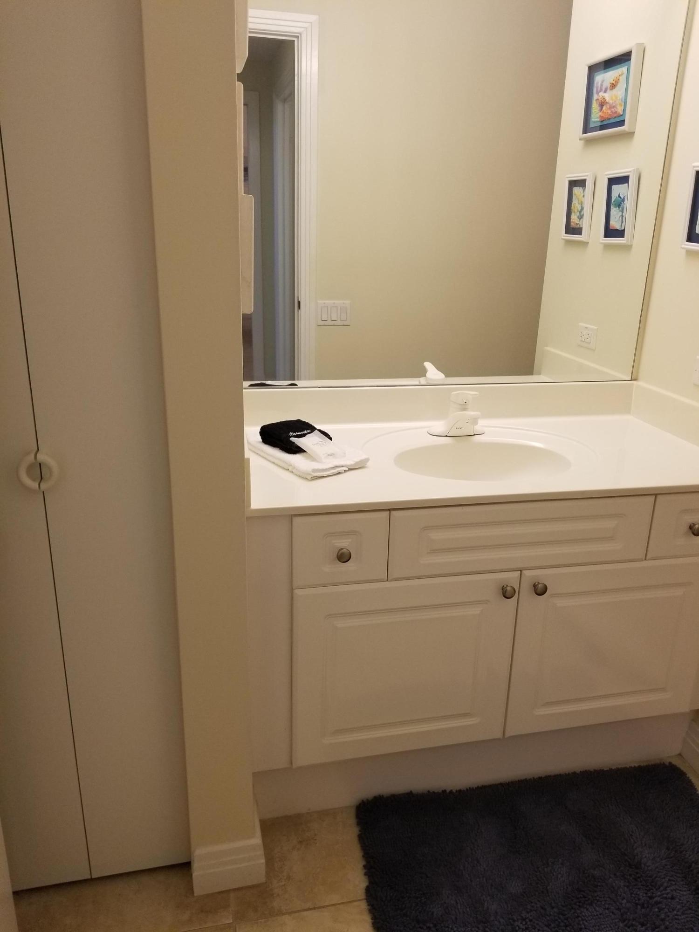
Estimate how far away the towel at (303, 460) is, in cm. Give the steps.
Edge pixels: (247, 443), (367, 464)
Actual span ≈ 27.3 cm
Span in the image = √((367 − 247)² + (464 − 443)²) = 122 px
Focal length ≈ 700 px
Distance = focal length × actual span / span in the image = 700 × 27.3 / 122 = 156.6 cm
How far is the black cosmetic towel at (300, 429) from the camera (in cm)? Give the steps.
Edge pixels: (261, 440), (329, 434)
Actual span ≈ 15.5 cm
Span in the image = √((329 − 261)² + (440 − 434)²) = 68 px
Distance = focal length × actual span / span in the image = 700 × 15.5 / 68 = 159.6 cm
